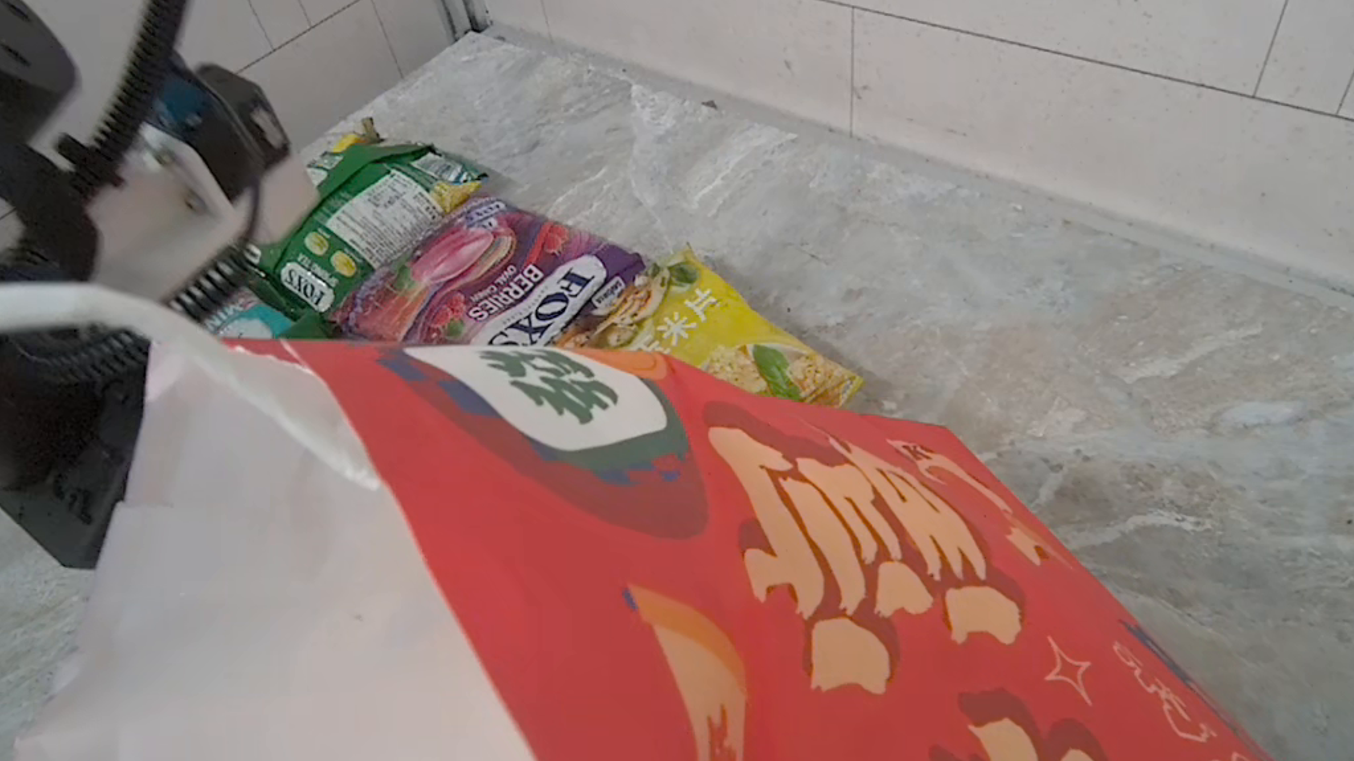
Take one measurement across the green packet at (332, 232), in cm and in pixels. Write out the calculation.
Physical size ≈ 14.4 cm
Opposite edges: (274, 288), (425, 144)
Size in the image = √((425 - 274)² + (288 - 144)²) = 209 px
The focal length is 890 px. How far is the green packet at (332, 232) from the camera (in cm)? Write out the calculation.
Distance = focal length · physical size / size in the image = 890 · 14.4 / 209 = 61.3 cm
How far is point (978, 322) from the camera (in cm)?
49.1
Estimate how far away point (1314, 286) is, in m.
0.476
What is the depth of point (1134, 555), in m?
0.391
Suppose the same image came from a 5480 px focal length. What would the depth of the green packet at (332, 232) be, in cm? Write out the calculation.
Distance = focal length · physical size / size in the image = 5480 · 14.4 / 209 = 377.6 cm
